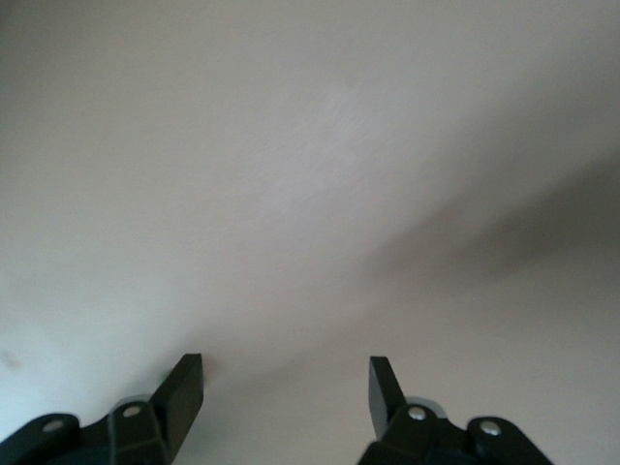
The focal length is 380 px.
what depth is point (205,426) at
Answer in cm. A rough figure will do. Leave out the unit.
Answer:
40
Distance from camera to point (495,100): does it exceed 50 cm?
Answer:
no
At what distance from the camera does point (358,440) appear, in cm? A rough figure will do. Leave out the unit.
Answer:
34
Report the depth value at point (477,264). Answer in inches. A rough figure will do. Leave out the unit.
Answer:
11
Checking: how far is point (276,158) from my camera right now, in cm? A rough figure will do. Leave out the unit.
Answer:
29
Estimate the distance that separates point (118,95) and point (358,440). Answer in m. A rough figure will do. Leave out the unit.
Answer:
0.38
